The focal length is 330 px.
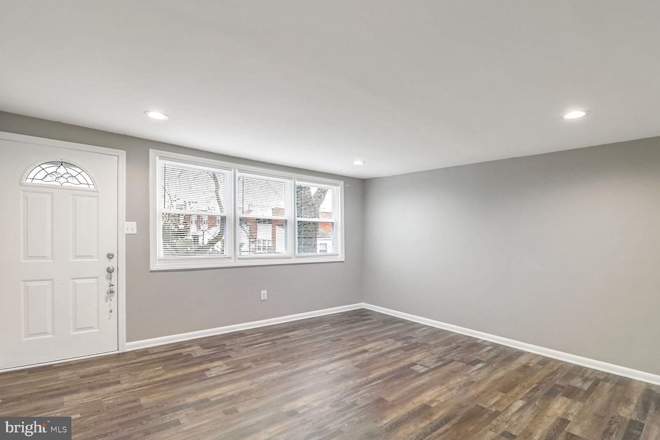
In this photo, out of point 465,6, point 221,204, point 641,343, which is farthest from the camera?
point 221,204

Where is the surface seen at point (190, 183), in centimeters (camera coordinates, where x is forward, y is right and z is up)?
(412, -177, 46)

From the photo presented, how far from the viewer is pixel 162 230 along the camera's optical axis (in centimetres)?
389

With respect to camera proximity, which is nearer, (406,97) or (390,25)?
(390,25)

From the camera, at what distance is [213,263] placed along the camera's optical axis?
13.8 feet

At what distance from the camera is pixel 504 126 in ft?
9.86

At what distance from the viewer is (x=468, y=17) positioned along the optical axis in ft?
4.97

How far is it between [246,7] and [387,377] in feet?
10.00

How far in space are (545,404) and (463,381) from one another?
2.05 ft

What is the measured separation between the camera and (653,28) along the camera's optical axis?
155cm

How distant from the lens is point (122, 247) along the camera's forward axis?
3535 millimetres

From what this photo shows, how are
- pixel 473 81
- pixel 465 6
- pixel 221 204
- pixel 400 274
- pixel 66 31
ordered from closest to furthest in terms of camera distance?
pixel 465 6 < pixel 66 31 < pixel 473 81 < pixel 221 204 < pixel 400 274

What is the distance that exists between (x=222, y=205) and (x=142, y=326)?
170cm

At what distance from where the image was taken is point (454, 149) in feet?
12.7

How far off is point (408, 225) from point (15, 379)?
16.0ft

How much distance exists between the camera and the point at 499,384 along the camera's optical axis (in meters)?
2.96

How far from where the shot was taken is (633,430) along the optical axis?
2299 mm

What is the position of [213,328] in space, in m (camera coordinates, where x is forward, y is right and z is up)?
(4.18, -1.49, -1.39)

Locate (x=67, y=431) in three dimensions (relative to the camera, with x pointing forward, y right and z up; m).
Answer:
(2.15, -1.73, -1.40)

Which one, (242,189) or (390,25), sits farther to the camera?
(242,189)

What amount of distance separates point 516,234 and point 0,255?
17.8 ft

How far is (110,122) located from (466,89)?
3173mm

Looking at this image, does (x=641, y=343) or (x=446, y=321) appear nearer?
(x=641, y=343)
